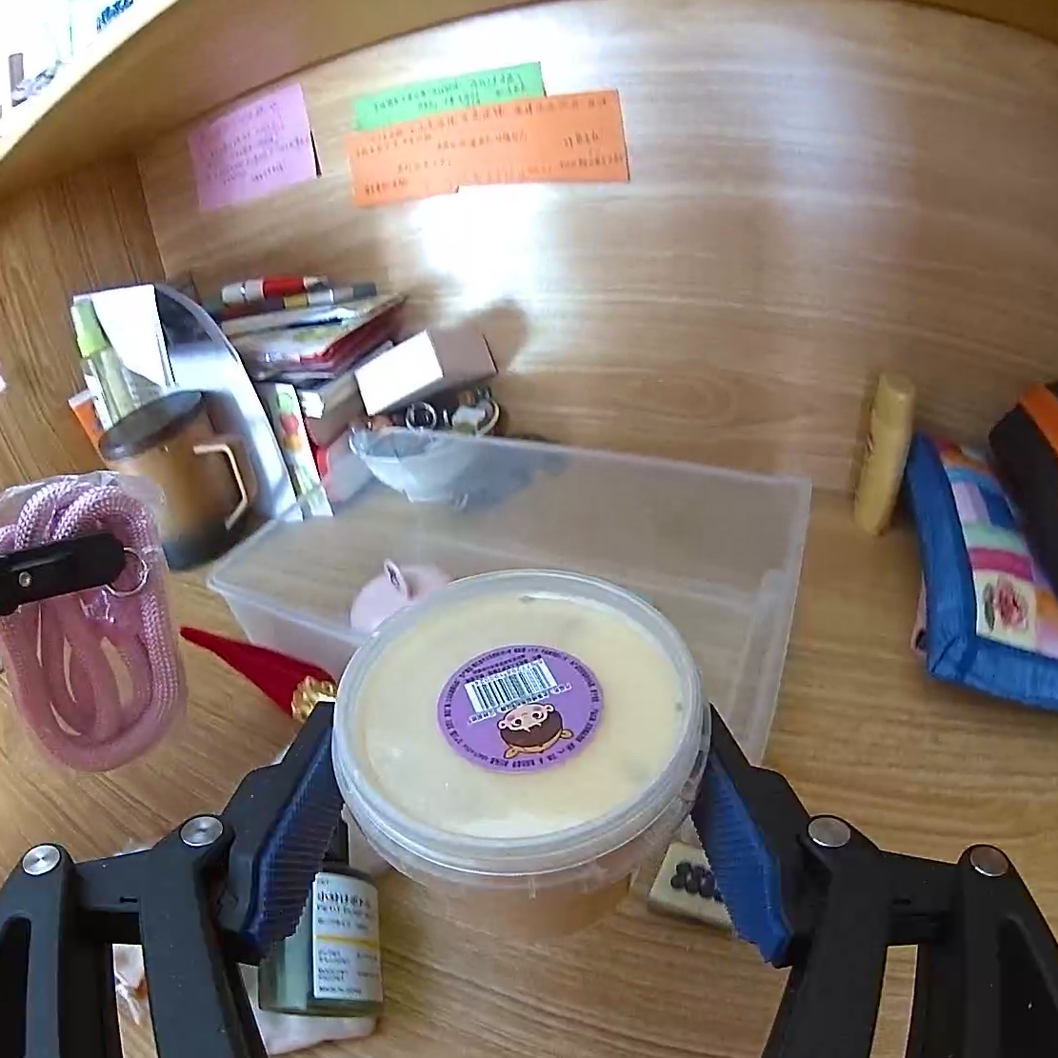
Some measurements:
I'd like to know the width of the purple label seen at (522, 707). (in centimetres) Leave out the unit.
2.9
